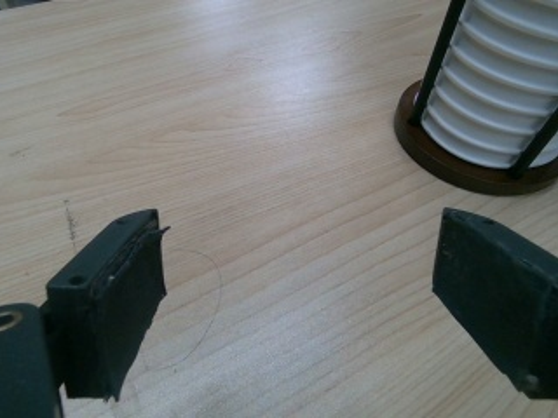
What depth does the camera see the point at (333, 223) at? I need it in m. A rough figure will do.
0.21
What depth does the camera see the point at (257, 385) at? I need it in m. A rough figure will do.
0.16
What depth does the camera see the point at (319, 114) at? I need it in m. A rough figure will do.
0.26
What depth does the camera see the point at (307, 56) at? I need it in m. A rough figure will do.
0.31
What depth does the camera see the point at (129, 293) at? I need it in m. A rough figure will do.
0.08
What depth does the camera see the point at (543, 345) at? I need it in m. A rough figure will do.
0.07
